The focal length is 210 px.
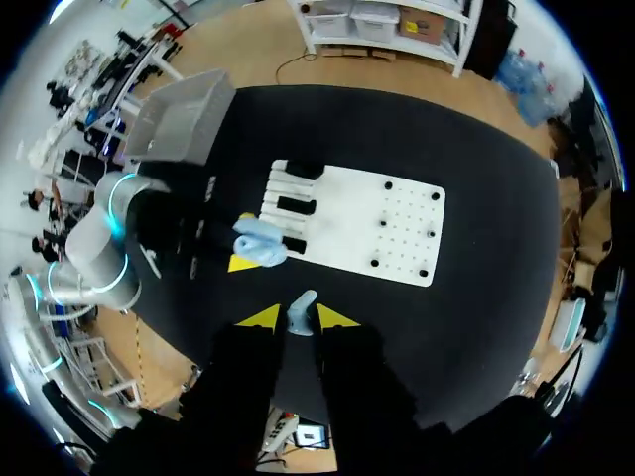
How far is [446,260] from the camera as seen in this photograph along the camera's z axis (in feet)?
0.913

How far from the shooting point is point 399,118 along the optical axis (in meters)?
0.315

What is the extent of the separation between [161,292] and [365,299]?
0.463 m

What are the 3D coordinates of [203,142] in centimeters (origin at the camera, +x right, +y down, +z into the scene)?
(-21.3, -18.8, 37.8)

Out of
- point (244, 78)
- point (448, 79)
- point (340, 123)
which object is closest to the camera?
point (340, 123)

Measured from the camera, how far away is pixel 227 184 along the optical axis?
0.386 meters

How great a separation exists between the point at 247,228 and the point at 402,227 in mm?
226

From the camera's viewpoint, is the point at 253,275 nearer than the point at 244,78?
Yes

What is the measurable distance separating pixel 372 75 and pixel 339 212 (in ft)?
4.522

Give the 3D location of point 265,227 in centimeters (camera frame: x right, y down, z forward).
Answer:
(-3.7, -0.3, 19.2)

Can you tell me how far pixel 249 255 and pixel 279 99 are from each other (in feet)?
1.160

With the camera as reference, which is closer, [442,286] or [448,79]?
[442,286]

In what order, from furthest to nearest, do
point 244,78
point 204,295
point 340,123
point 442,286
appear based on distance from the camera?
point 244,78
point 204,295
point 340,123
point 442,286

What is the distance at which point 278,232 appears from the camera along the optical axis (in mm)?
192

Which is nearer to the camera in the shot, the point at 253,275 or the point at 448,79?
the point at 253,275

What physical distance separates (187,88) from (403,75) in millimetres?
1386

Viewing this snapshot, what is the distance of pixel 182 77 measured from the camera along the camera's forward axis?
1298mm

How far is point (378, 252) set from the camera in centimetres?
30.2

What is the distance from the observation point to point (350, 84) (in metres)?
1.143

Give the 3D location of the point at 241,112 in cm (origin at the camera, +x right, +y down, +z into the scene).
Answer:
(-14.2, -26.6, 40.1)

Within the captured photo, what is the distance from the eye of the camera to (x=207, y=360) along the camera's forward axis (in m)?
0.368

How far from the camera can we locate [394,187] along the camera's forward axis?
30.3cm

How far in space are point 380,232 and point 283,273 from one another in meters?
0.168
